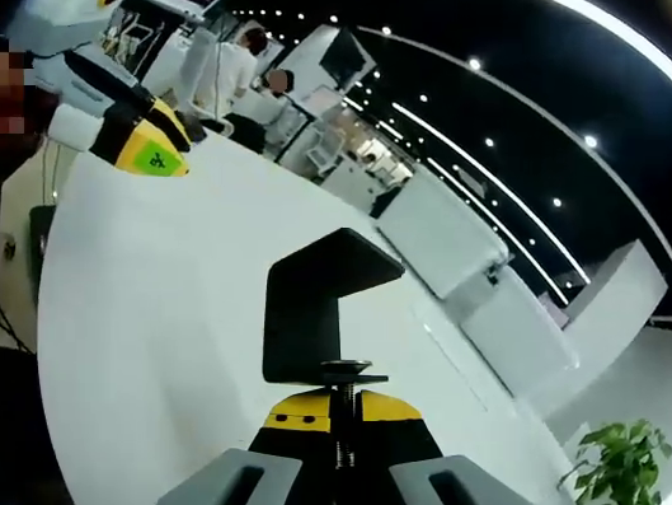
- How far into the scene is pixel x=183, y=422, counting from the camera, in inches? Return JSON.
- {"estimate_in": 4.2}
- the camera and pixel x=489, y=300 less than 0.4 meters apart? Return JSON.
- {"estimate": false}
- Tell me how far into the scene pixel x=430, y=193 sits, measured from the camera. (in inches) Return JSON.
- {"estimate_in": 32.4}
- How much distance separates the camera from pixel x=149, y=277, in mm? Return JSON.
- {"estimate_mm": 162}
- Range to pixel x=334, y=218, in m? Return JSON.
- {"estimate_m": 0.657}
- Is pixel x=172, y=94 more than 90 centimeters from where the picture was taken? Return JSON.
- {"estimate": true}
